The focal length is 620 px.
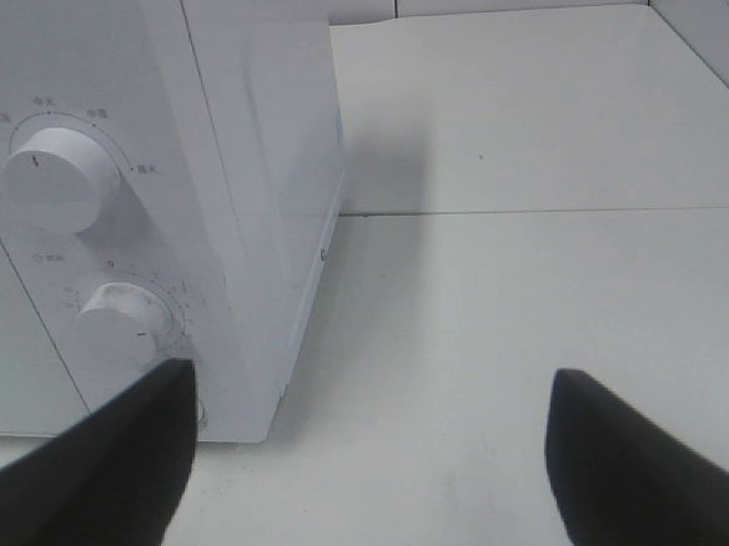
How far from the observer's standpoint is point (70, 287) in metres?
0.28

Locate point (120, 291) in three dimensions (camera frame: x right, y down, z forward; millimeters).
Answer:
(-104, 8, 270)

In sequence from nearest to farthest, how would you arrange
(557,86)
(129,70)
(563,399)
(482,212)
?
1. (563,399)
2. (129,70)
3. (482,212)
4. (557,86)

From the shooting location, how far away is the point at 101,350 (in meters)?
0.28

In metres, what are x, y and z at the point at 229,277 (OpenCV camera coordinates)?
(-0.059, 0.002, 0.275)

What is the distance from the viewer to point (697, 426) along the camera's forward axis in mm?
329

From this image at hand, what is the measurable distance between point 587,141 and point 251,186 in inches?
15.29

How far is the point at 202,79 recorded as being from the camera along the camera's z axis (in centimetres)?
24.5

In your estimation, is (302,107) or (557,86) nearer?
(302,107)

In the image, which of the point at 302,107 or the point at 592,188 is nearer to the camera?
the point at 302,107

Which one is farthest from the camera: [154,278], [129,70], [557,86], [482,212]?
[557,86]

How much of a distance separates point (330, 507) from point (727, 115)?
1.719 ft

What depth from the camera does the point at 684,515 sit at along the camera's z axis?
0.256 feet

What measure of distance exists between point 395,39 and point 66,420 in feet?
2.23

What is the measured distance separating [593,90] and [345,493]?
524mm

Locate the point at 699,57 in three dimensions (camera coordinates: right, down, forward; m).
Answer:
(0.382, -0.245, 0.700)

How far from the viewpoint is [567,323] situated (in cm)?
39.7

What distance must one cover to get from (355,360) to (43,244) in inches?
7.52

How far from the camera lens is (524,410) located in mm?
348

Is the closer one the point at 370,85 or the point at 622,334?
the point at 622,334

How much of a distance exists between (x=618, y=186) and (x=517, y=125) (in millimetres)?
140

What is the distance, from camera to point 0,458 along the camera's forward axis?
361mm

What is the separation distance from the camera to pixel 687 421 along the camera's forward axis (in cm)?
33.2
